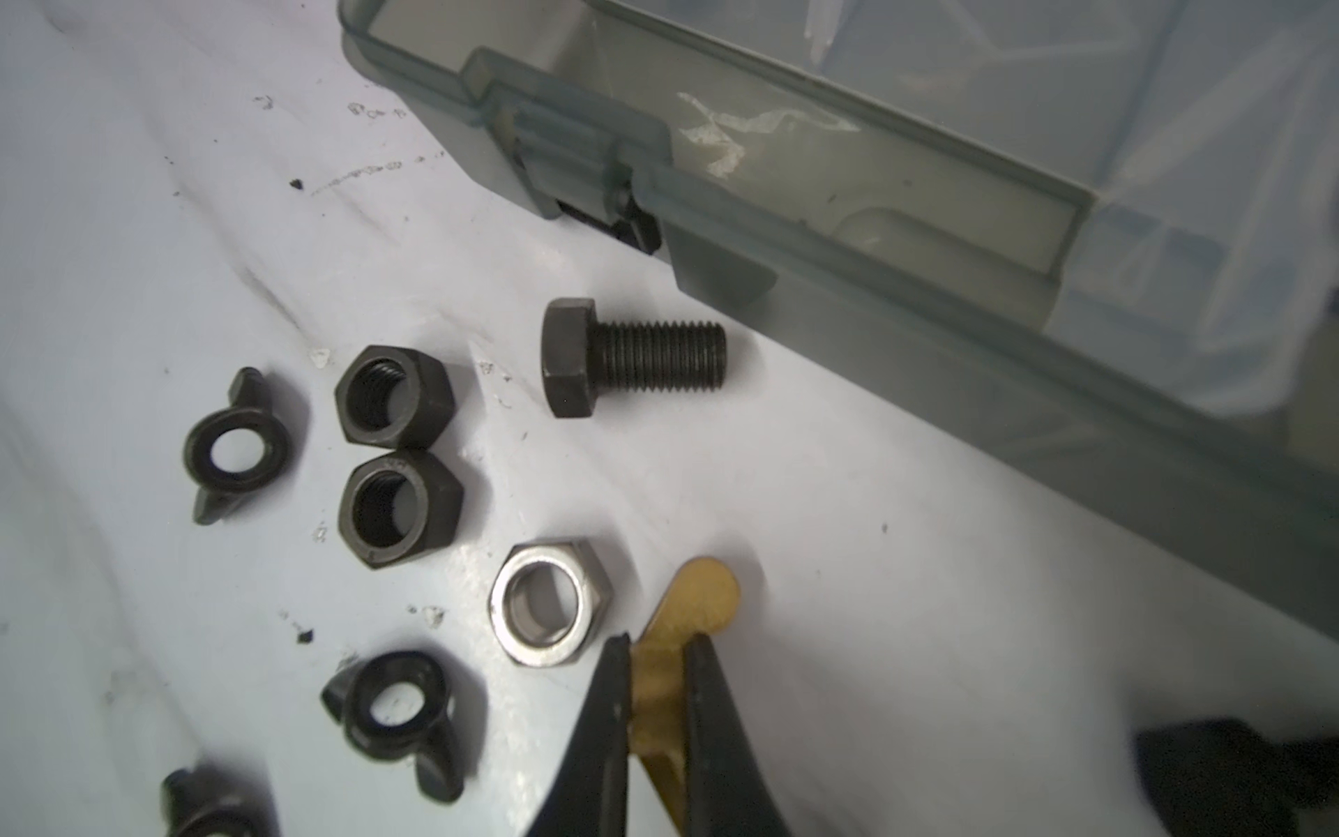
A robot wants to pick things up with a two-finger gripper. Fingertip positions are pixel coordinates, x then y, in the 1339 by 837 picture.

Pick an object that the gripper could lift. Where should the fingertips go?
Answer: [[508, 496], [609, 703]]

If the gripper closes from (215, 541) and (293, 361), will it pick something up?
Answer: No

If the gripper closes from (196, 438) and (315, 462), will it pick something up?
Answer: Yes

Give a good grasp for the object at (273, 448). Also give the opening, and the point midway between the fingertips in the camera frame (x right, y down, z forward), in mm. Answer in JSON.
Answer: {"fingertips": [[169, 400], [335, 492]], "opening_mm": 61, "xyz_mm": [-109, 13, 127]}

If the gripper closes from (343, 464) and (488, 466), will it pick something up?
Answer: Yes

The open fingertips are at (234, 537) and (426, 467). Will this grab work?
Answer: No

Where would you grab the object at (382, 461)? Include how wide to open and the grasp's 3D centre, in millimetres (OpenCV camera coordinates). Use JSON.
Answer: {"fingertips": [[331, 470], [497, 432]], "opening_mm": 47, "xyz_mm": [-61, 14, 120]}

